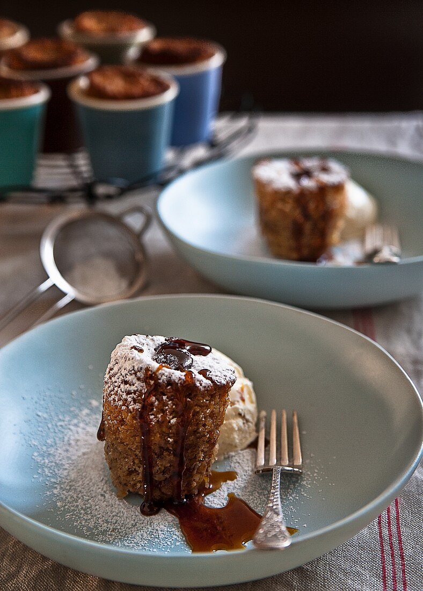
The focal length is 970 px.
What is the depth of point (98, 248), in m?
0.693
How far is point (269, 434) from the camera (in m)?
0.511
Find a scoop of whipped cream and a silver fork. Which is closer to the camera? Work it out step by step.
Scoop of whipped cream: pixel (237, 413), depth ≈ 51.3 cm
Silver fork: pixel (273, 510), depth ≈ 43.7 cm
Comparison: 43.7 < 51.3
Answer: silver fork
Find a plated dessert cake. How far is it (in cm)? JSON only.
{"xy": [163, 416], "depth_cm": 45.5}
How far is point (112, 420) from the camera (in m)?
0.466
